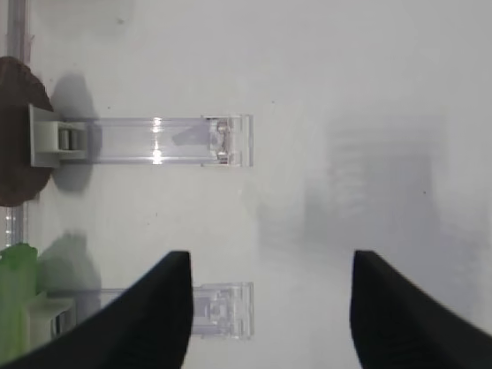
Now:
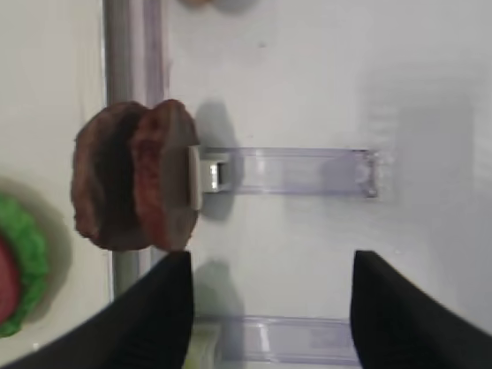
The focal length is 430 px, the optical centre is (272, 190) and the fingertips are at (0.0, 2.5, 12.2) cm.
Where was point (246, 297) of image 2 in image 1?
[103, 269]
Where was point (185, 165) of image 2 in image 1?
[25, 124]
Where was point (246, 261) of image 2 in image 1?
[103, 233]
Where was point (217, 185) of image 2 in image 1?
[62, 148]
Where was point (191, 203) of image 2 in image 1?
[30, 162]
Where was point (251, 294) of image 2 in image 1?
[109, 266]
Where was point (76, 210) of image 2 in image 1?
out of view
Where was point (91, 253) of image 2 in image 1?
out of view
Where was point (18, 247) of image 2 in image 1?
out of view
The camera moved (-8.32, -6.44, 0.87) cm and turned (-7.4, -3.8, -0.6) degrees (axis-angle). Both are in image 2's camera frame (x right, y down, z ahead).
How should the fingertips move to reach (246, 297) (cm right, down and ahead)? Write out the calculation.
In image 1: (103, 269)
Lens distortion: small
Corrected for the turn = (103, 269) rotated by (7.4, 3.8, 0.6) degrees = (137, 210)
Disparity in x = 137 − 246 = -109 px
Pixels from centre = 137 − 272 = -135 px
Depth = (focal length × move right − pixels from centre × move ahead) ÷ disparity = (430 × (-8.32) − (-135) × 0.87) ÷ (-109) = (-3577.6 − (-117.45)) ÷ (-109) = -3460.15 ÷ (-109) = 31.7 cm
Right of the camera = (x − centre x) × depth ÷ focal length = (246 − 272) × 31.7 ÷ 430 = -1.9 cm
Down from the camera = (y − centre y) × depth ÷ focal length = (297 − 190) × 31.7 ÷ 430 = 7.9 cm
From the fingertips = (right, down, depth) − fingertips = (-1.9, 7.9, 31.7) − (0.0, 2.5, 12.2) = (-1.9, 5.4, 19.5) cm
Between the fingers? no
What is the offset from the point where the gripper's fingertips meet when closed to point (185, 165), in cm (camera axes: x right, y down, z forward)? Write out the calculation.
In image 1: (25, 124)
Lens distortion: small
Corrected for the turn = (25, 124) rotated by (7.4, 3.8, 0.6) degrees = (56, 67)
Disparity in x = 56 − 185 = -129 px
Pixels from centre = 56 − 272 = -216 px
Depth = (focal length × move right − pixels from centre × move ahead) ÷ disparity = (430 × (-8.32) − (-216) × 0.87) ÷ (-129) = (-3577.6 − (-187.92)) ÷ (-129) = -3389.68 ÷ (-129) = 26.3 cm
Right of the camera = (x − centre x) × depth ÷ focal length = (185 − 272) × 26.3 ÷ 430 = -5.3 cm
Down from the camera = (y − centre y) × depth ÷ focal length = (165 − 190) × 26.3 ÷ 430 = -1.5 cm
From the fingertips = (right, down, depth) − fingertips = (-5.3, -1.5, 26.3) − (0.0, 2.5, 12.2) = (-5.3, -4.0, 14.1) cm
Between the fingers? no
